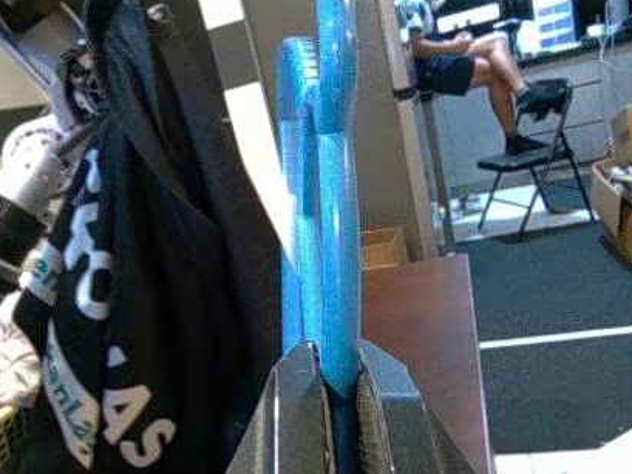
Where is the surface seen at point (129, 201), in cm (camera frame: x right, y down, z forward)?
(-10.1, -1.9, 33.4)

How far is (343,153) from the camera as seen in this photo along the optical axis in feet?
0.301

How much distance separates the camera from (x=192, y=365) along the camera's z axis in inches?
14.11

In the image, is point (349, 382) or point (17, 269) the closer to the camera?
point (349, 382)

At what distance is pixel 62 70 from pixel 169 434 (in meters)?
0.233

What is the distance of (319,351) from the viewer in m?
0.091

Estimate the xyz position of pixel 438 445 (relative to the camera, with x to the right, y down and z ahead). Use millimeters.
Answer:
(15, 25, 75)

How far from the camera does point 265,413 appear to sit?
0.080 meters

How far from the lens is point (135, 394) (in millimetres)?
353

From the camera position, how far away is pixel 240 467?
7.4cm

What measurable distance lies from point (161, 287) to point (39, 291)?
75mm

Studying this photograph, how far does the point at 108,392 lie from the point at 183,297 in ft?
0.234

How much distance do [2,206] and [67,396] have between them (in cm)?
16.4

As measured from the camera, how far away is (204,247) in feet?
1.141

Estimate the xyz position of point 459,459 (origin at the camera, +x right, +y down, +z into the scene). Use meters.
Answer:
(0.017, 0.027, 0.075)

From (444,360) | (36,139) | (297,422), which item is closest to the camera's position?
(297,422)

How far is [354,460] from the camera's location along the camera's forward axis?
82mm

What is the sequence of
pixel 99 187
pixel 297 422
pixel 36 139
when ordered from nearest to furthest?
pixel 297 422
pixel 99 187
pixel 36 139

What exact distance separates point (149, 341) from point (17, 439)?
25.7cm

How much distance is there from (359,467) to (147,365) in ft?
0.957

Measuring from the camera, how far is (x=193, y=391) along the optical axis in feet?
1.193

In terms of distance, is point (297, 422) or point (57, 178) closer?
point (297, 422)
